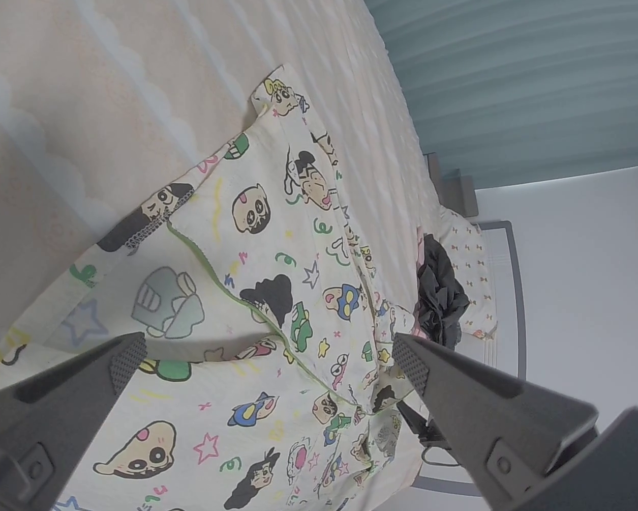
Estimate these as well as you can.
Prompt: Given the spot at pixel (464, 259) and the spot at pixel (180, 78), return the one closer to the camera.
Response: the spot at pixel (180, 78)

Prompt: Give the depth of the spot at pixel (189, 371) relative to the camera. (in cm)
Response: 12.0 cm

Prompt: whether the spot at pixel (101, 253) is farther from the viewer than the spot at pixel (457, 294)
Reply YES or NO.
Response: NO

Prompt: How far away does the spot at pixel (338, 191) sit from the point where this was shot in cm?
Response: 32.4 cm

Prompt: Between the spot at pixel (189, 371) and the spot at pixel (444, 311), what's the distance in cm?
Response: 82.1 cm

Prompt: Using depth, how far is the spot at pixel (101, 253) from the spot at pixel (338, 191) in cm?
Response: 27.1 cm

